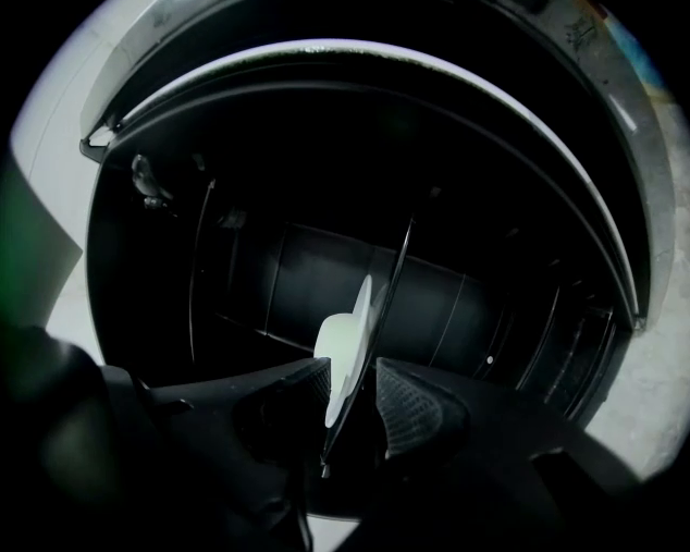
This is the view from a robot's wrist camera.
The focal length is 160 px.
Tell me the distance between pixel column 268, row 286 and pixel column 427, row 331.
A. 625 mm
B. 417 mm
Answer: B. 417 mm
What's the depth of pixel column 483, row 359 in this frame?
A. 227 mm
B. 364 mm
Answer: B. 364 mm
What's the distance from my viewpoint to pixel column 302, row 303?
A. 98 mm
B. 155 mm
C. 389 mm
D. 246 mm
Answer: C. 389 mm
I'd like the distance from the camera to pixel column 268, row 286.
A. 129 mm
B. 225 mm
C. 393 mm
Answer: C. 393 mm
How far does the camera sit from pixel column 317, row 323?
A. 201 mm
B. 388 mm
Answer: B. 388 mm
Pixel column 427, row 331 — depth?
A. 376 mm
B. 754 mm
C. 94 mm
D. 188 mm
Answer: A. 376 mm
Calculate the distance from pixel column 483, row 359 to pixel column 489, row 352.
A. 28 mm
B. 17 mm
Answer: A. 28 mm
